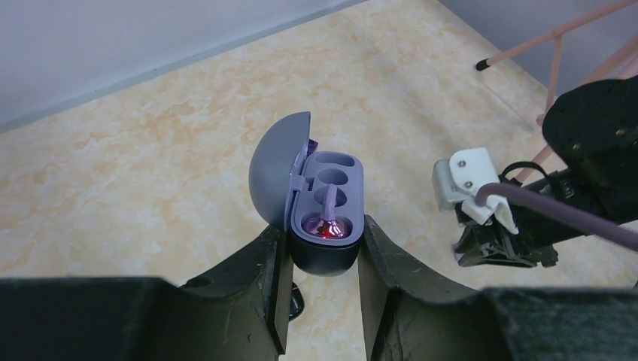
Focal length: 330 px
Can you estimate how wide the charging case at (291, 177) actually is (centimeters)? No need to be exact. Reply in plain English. Close to 5 centimeters.
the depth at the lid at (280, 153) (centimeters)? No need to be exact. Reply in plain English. I'd estimate 11 centimeters.
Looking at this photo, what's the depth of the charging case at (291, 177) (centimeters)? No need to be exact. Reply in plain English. 11 centimeters.
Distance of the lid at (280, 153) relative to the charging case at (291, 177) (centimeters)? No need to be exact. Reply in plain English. I'd say 1 centimeter.
